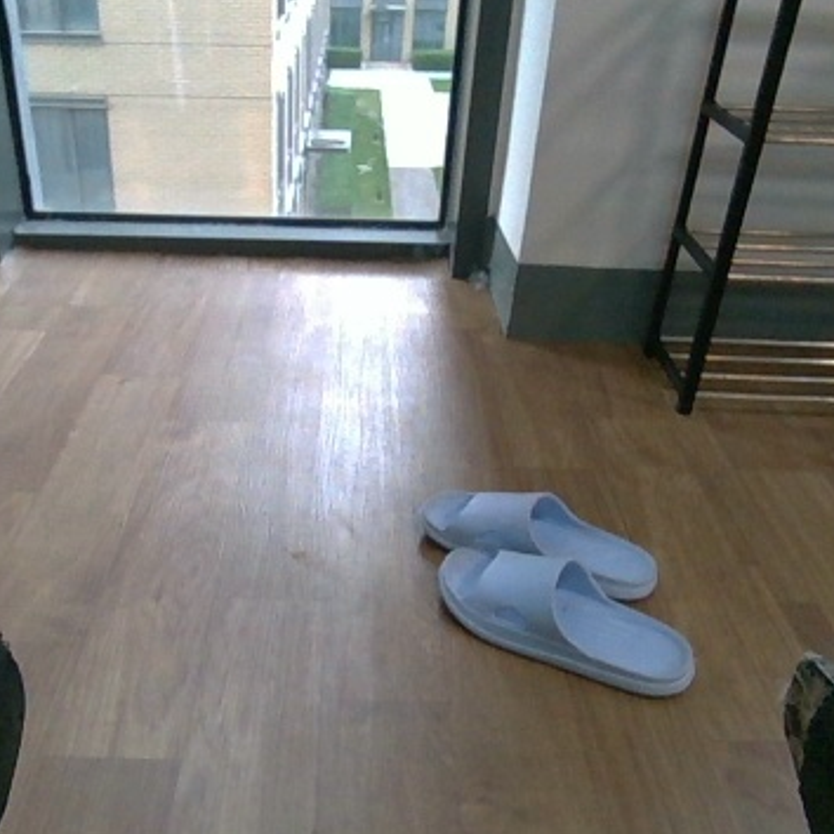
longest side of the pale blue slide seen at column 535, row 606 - 22.9 centimeters
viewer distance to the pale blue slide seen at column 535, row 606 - 81.2 centimeters
